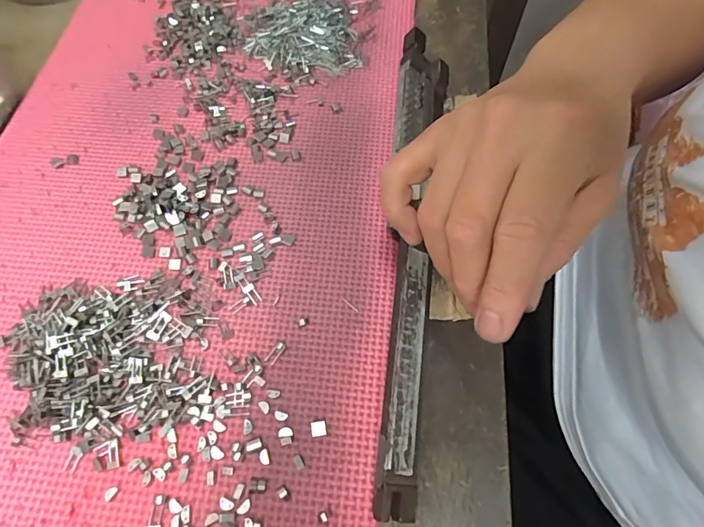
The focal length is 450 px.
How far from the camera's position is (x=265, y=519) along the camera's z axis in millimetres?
195

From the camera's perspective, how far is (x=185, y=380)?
0.732ft

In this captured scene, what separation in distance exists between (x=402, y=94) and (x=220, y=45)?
0.482ft

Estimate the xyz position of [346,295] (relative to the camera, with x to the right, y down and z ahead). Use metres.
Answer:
(-0.003, 0.018, 0.246)

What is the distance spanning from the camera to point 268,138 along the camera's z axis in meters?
0.295

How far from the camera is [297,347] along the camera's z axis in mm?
232

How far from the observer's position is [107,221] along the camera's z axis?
0.890ft

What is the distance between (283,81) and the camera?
0.321m

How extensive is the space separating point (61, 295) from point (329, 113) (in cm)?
19.6

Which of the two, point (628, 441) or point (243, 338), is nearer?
point (243, 338)

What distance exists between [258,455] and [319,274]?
97 mm

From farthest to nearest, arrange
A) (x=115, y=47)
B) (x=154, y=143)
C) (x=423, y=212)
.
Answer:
(x=115, y=47)
(x=154, y=143)
(x=423, y=212)

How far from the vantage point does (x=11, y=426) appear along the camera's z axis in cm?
21.5

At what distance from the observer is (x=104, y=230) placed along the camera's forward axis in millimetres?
269

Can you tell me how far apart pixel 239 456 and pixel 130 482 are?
5.0 centimetres

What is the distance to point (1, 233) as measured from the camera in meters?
0.269

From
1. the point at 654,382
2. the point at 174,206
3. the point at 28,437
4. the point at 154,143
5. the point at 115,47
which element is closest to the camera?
the point at 28,437

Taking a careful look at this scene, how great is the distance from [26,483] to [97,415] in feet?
0.129

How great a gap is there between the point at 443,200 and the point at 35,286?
0.228 metres

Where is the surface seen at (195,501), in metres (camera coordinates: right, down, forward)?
(-0.069, 0.106, 0.200)

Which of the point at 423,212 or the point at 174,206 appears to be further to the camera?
the point at 174,206

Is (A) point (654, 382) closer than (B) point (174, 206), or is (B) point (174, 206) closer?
(A) point (654, 382)

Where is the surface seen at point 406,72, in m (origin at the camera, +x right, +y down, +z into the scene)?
(0.037, -0.132, 0.308)
